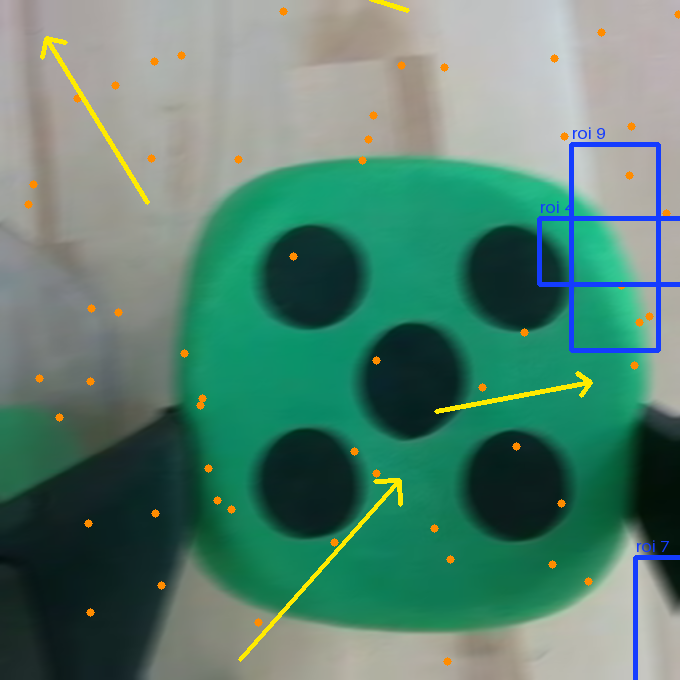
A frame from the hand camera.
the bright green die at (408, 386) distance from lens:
10 cm
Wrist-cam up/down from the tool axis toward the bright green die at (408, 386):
up
